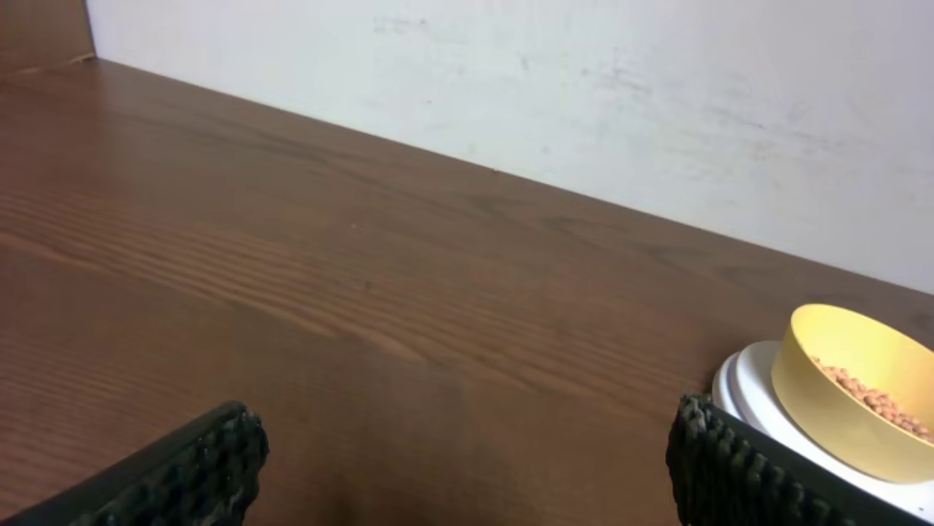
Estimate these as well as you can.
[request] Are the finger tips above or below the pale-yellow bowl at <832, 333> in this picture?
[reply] Below.
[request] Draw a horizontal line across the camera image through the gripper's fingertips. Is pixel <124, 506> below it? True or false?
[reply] True.
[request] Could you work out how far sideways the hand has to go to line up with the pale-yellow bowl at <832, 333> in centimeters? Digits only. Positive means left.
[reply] -26.0
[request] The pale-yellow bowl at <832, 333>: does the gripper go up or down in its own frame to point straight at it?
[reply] down
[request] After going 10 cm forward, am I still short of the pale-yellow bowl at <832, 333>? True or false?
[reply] True.
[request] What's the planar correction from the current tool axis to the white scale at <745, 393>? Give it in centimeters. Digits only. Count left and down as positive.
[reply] -18.3, 14.3
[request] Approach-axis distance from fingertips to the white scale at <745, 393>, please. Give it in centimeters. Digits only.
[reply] 17.3
